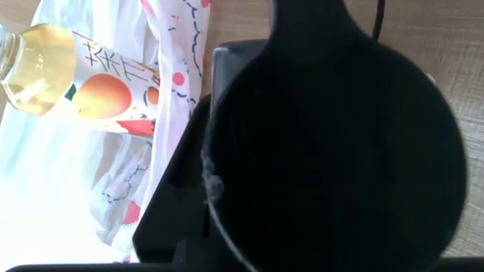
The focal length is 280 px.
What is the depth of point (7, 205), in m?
0.285
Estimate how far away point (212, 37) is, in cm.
29.1
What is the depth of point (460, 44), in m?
0.172
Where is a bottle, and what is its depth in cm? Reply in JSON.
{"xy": [67, 79], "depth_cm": 19.6}
